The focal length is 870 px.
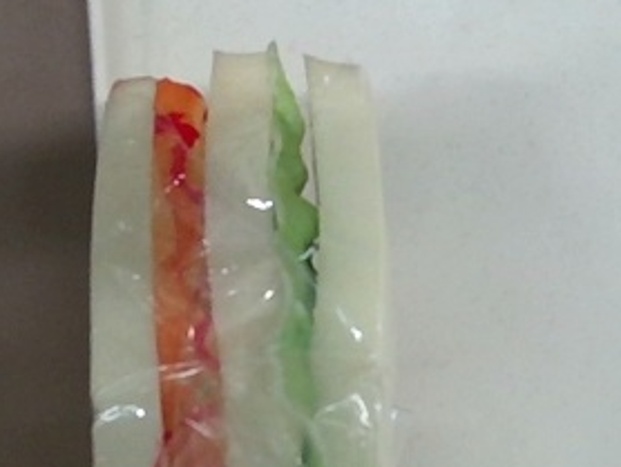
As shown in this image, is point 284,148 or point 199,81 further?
point 199,81

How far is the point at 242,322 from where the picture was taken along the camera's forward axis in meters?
0.13

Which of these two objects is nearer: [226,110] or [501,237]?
[226,110]

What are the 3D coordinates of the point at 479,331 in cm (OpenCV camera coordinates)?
(4.7, 2.7, 23.8)

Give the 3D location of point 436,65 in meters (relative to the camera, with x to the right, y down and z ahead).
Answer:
(0.033, -0.044, 0.224)

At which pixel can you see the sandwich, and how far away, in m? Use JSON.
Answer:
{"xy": [244, 416], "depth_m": 0.125}

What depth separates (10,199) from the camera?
0.24m

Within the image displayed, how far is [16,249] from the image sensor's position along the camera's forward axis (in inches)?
9.38

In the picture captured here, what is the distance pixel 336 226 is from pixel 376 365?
24 millimetres

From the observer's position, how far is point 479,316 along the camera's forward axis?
0.24 m

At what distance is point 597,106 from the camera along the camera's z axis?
0.23m

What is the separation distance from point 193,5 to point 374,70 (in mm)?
48

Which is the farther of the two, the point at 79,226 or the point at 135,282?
the point at 79,226

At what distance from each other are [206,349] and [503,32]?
0.435 ft

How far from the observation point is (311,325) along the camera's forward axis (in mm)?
133

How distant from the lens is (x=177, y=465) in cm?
12.2

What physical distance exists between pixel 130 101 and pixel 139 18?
74 millimetres

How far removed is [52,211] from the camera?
236mm
